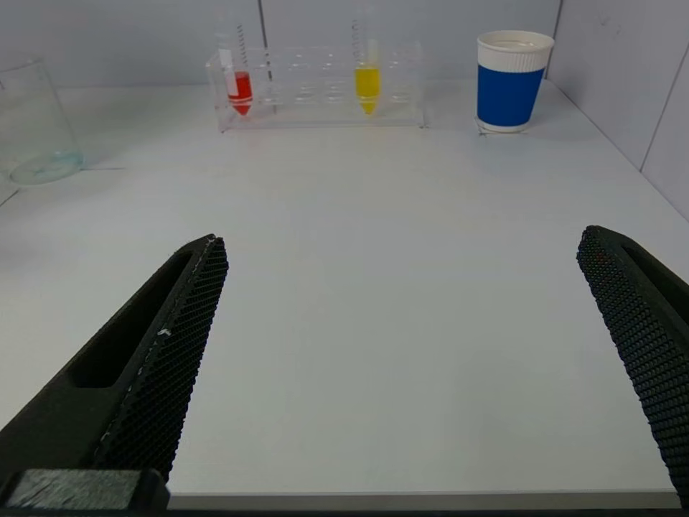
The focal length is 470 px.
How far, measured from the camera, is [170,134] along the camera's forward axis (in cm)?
54.9

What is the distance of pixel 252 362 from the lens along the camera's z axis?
27.5 centimetres

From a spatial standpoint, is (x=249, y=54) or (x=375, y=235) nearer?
(x=375, y=235)

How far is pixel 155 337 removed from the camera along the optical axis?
0.294 ft

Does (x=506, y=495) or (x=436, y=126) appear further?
(x=436, y=126)

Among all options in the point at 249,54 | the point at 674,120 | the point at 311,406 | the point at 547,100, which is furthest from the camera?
the point at 249,54

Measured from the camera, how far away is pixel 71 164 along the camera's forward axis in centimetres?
48.0

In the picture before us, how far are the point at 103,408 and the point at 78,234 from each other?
0.369 m

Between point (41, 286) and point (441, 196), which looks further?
point (441, 196)

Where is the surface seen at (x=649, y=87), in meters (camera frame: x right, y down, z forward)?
(0.282, -0.158, 0.417)

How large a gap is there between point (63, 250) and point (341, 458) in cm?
28.5

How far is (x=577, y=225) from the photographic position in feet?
1.203

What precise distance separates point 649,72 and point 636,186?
10.7 cm

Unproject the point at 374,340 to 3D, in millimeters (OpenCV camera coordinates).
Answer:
(18, 50, 282)

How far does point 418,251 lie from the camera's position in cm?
35.0

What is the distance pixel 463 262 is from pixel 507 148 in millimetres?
206

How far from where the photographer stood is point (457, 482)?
0.210 metres

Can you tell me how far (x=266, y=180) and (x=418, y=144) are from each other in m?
0.168

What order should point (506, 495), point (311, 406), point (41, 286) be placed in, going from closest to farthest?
point (506, 495) → point (311, 406) → point (41, 286)

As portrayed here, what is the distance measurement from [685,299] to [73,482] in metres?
0.110

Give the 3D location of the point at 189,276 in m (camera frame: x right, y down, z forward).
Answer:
(-0.034, 0.004, 0.106)

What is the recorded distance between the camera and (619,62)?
46.7 centimetres

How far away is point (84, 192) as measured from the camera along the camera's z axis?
44.8 centimetres
